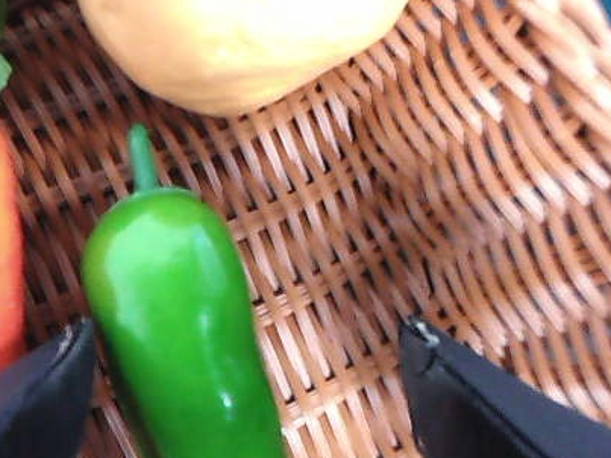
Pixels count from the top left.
what is distance of the spot at pixel (608, 75) to the camera 13 cm.
How far apart are the spot at pixel (109, 254) and the spot at pixel (608, 75) in real space, point to point? 10 cm.
Tell me the distance from the camera to the spot at pixel (109, 254). 13 cm.
Estimate the distance from the camera to the glossy green pepper located at (194, 369). 13 cm.
How far is the spot at pixel (593, 143) from where the picture was taken? 13 cm.
